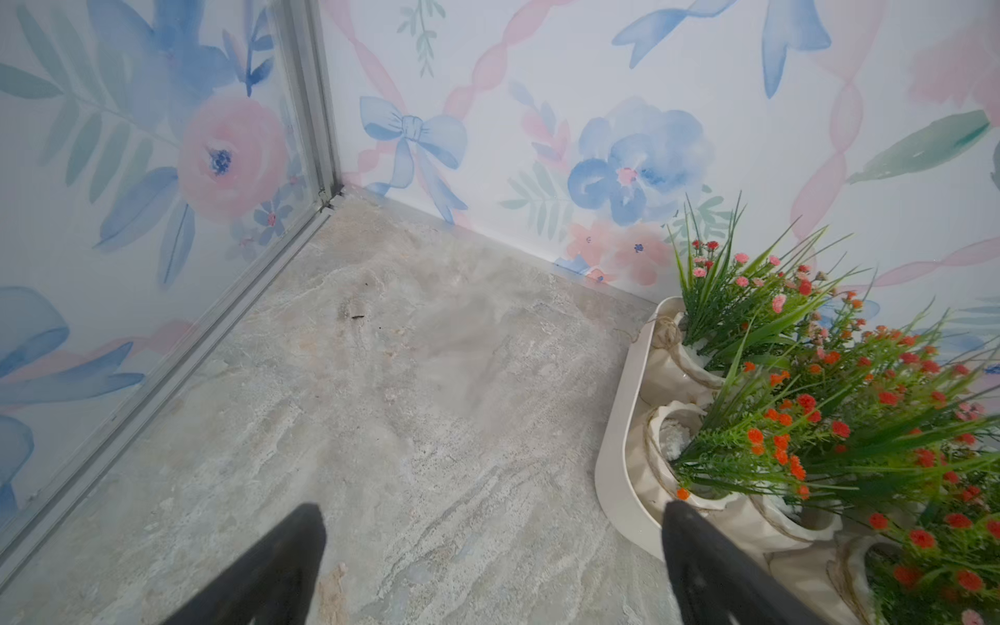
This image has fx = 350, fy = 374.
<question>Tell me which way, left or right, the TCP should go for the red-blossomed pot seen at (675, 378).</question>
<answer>Right.</answer>
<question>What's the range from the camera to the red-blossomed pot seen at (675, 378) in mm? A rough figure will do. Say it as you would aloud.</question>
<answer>Three hundred sixty-one millimetres.</answer>
